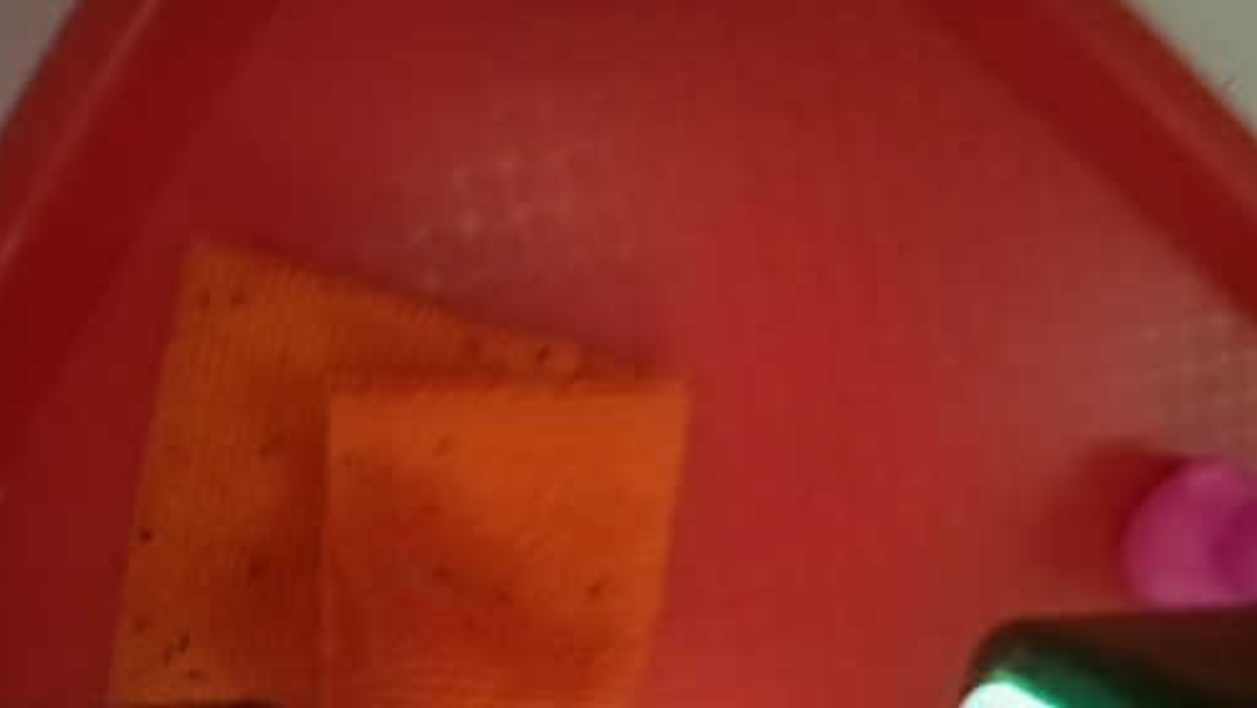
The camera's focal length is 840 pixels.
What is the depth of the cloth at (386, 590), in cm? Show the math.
Actual span ≈ 8.0 cm
Endpoints: (136, 524), (644, 659)
Span in pixels = √((644 − 136)² + (659 − 524)²) = 526 px
Distance from the camera = focal length × actual span / span in pixels = 840 × 8.0 / 526 = 12.8 cm
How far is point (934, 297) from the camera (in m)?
0.137
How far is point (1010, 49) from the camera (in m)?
0.126
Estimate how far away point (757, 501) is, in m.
0.139
